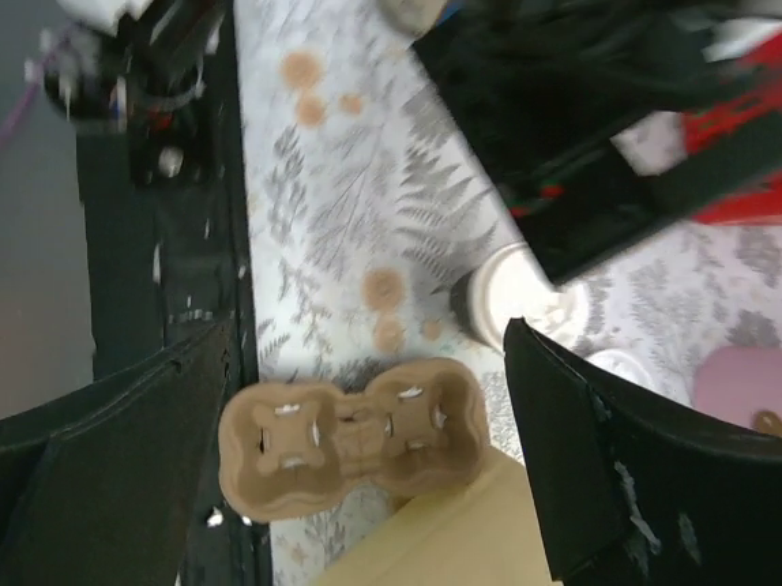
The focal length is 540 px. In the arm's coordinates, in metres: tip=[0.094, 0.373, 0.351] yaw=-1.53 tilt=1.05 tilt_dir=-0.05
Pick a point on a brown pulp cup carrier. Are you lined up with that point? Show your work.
Brown pulp cup carrier: at (350, 438)
Going straight down, the gripper lands at: (311, 351)
Error right in the image ≈ 0.030 m
Error up in the image ≈ -0.068 m
Image right, in the arm's axes = (cos(yaw), sin(yaw)) = (cos(-1.53), sin(-1.53)) = (0.041, -0.999)
Image up, in the arm's axes = (-sin(yaw), cos(yaw)) = (0.999, 0.041)
Move = error right × image right + error up × image up = 0.030 × (0.041, -0.999) + (-0.068) × (0.999, 0.041) = (-0.067, -0.033) m
New position = tip + move = (0.094, 0.373) + (-0.067, -0.033) = (0.027, 0.340) m
Length of the move = √((-0.067)² + (-0.033)²) = 0.075 m
Lined up (within 0.02 m)? 0.075 ≥ 0.02, so no
